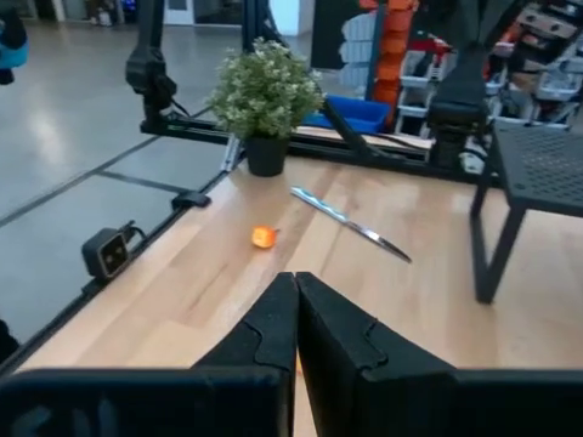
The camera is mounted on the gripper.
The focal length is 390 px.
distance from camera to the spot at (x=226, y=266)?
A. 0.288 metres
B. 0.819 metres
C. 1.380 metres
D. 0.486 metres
D
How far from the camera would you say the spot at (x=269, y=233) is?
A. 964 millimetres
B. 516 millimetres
B
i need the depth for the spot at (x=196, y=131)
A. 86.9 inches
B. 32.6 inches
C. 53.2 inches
B
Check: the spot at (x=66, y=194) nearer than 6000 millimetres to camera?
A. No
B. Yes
B
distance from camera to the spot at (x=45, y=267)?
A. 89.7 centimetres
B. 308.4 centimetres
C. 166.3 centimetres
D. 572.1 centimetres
C
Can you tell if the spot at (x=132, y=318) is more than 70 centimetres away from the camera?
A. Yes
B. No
B
